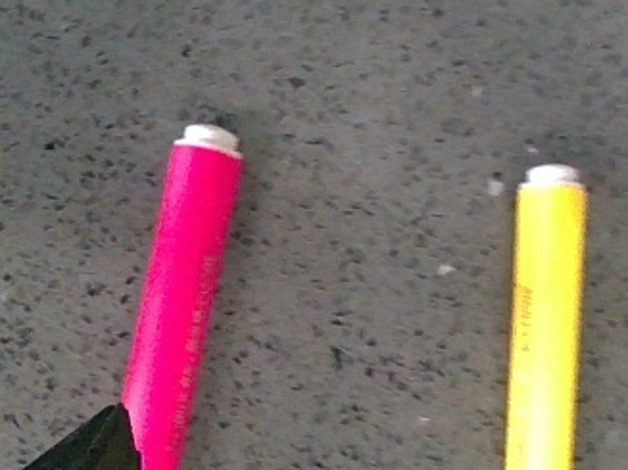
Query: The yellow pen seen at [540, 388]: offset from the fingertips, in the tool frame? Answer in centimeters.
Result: right 3, down 4, forward 6
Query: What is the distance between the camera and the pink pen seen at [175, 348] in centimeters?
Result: 17
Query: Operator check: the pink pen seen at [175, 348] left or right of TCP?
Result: left
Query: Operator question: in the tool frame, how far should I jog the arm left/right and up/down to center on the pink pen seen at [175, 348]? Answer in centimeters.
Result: left 5, down 3
